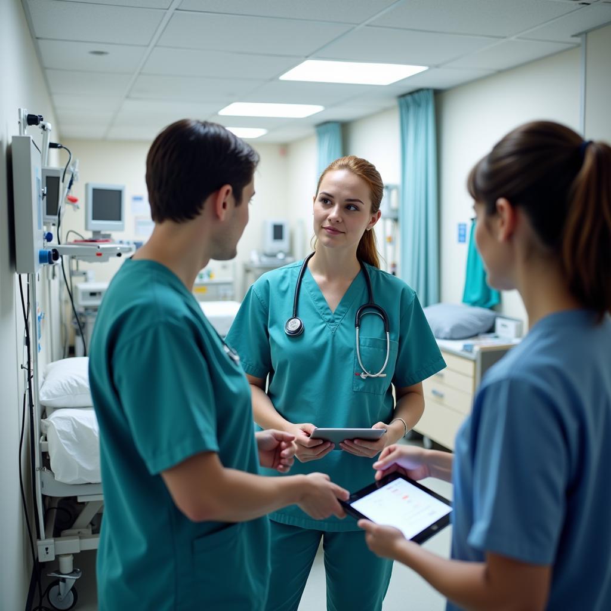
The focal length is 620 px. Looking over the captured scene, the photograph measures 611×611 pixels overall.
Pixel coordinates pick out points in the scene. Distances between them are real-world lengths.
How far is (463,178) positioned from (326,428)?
3.38 metres

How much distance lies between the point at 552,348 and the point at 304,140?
22.7 feet

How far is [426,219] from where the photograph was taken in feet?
15.6

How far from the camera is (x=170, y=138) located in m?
0.99

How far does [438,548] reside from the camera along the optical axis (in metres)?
2.91

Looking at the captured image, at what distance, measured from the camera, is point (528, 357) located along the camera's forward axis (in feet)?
2.59

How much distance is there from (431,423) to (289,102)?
284cm

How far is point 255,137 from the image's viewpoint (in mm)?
7297

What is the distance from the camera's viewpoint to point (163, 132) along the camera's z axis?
39.7 inches

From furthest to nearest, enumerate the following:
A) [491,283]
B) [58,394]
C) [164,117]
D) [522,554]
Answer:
[164,117], [58,394], [491,283], [522,554]

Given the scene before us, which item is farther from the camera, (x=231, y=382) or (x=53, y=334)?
(x=53, y=334)

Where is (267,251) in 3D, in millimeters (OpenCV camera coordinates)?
(-468, -657, 7586)

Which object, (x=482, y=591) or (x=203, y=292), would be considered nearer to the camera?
(x=482, y=591)

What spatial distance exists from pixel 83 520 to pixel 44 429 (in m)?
0.40

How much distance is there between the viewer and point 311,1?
105 inches

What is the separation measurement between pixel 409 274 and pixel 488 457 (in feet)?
13.9

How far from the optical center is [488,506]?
0.77 metres

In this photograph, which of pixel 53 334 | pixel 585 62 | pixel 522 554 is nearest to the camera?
pixel 522 554

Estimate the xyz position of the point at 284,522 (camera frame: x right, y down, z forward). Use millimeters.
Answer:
(-51, 542, 1557)

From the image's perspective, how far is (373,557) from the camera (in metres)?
1.53

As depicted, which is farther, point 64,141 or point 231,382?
point 64,141

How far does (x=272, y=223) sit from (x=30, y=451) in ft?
17.5

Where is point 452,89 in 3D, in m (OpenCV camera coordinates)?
(1.08, -1.58, 4.56)
